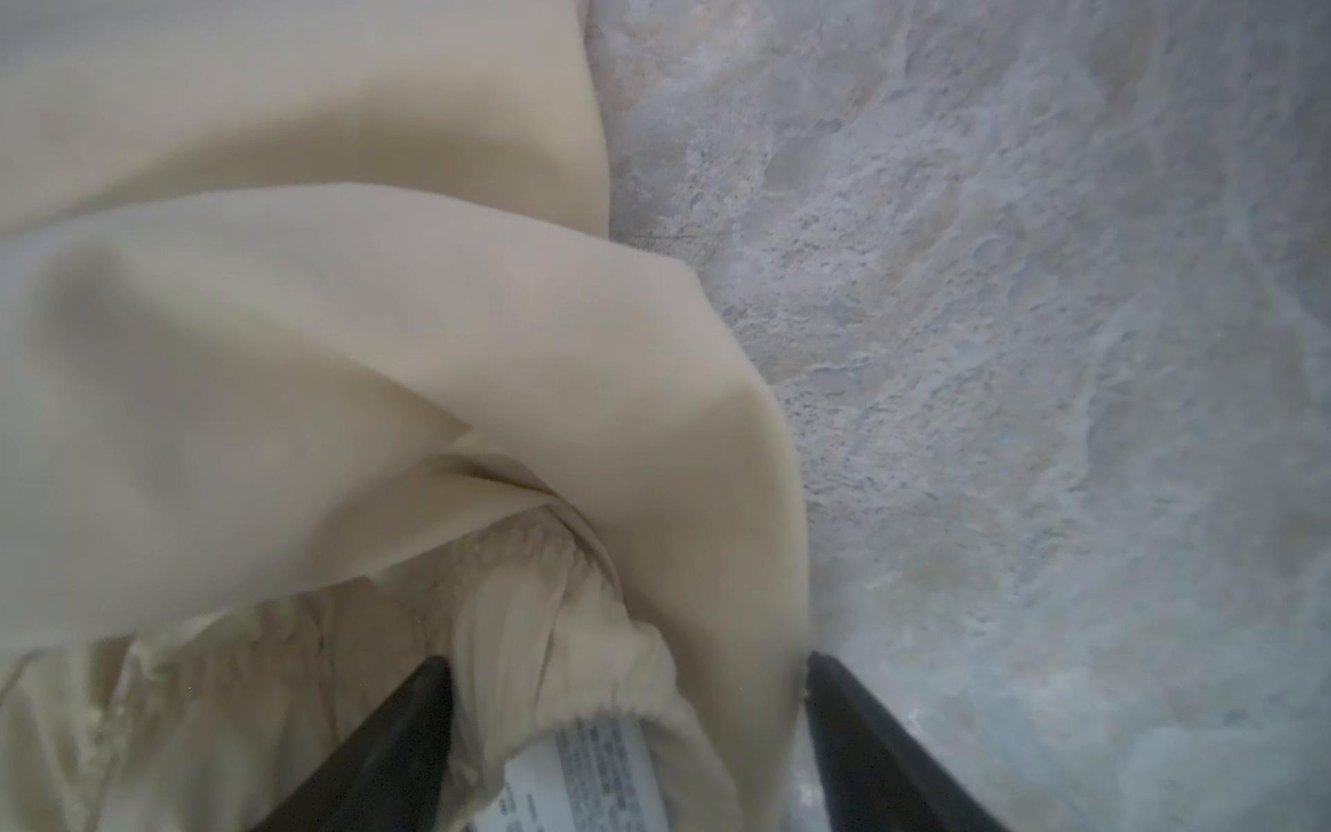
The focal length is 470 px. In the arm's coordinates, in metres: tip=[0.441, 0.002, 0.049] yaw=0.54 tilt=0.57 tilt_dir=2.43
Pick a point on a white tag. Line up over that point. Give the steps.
White tag: pixel (579, 784)
Where the gripper would land: (626, 680)
Error right in the image ≈ -0.007 m
Error up in the image ≈ -0.013 m
Image right, in the arm's axes = (cos(yaw), sin(yaw)) = (cos(0.54), sin(0.54)) = (0.858, 0.514)
Image up, in the arm's axes = (-sin(yaw), cos(yaw)) = (-0.514, 0.858)
Move = error right · image right + error up · image up = -0.007 · (0.858, 0.514) + (-0.013) · (-0.514, 0.858) = (0.001, -0.015) m
Target = tip + move = (0.441, 0.002) + (0.001, -0.015) = (0.442, -0.013) m
Length of the move = √(0.001² + (-0.015)²) = 0.015 m
Lined up already (within 0.02 m)? 0.015 < 0.02, so yes
